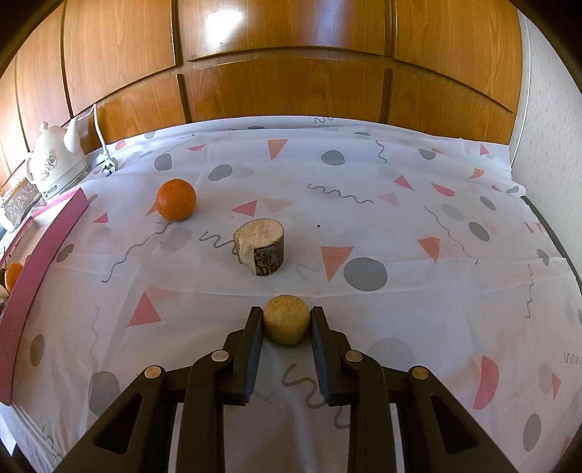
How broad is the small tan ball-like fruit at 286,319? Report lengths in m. About 0.023 meters across.
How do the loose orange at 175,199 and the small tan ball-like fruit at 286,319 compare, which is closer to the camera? The small tan ball-like fruit, it seems.
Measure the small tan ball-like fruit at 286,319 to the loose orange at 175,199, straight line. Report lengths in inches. Somewhere around 5.5 inches.
